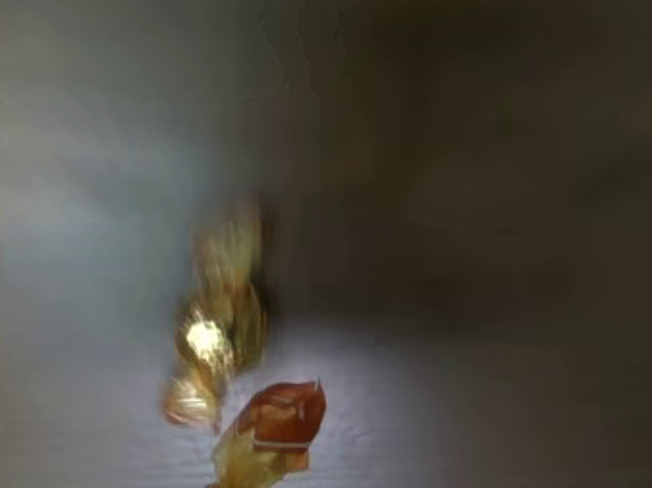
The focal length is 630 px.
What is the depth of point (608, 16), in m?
0.143
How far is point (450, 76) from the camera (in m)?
0.148
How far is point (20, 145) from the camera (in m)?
0.157
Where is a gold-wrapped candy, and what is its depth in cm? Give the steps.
Position in the image: (222, 321)
Endpoints: (202, 424), (246, 203)
Apparent span = √((246 - 202)² + (424 - 203)²) = 225 px
Actual span ≈ 6.1 cm
Depth = focal length × actual span / apparent span = 630 × 6.1 / 225 = 17.1 cm
